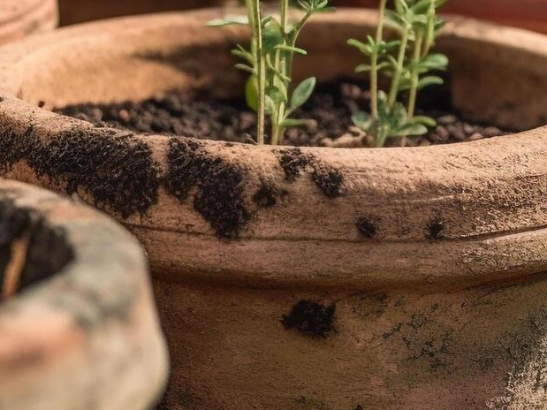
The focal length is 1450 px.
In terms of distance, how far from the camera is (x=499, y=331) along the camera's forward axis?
1.68 m

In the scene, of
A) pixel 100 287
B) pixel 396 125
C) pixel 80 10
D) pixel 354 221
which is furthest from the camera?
pixel 80 10

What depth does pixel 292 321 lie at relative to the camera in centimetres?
161

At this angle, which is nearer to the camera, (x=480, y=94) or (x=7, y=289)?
(x=7, y=289)

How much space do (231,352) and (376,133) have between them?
1.30ft

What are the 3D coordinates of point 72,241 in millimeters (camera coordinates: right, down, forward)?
(-180, 32, 1317)

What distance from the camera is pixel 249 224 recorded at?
1.54 m

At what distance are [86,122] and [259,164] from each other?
0.24 m

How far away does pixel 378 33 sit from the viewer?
1.92m

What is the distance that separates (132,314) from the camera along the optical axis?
1200 millimetres

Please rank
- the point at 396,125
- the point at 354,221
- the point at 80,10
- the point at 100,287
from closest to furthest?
1. the point at 100,287
2. the point at 354,221
3. the point at 396,125
4. the point at 80,10

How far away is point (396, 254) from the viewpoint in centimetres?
155

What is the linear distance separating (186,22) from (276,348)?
0.65 meters

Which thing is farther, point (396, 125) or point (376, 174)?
point (396, 125)

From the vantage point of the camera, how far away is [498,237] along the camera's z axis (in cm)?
158

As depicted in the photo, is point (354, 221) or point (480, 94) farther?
point (480, 94)

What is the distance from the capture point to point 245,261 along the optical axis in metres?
1.55

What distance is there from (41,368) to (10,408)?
0.12ft

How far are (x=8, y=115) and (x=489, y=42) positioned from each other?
0.75 metres

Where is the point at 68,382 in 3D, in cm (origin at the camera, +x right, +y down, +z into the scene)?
(-16, 13, 112)

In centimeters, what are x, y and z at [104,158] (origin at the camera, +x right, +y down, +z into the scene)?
(-18, -5, 160)

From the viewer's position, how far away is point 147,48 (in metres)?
2.09

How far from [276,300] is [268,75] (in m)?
0.36
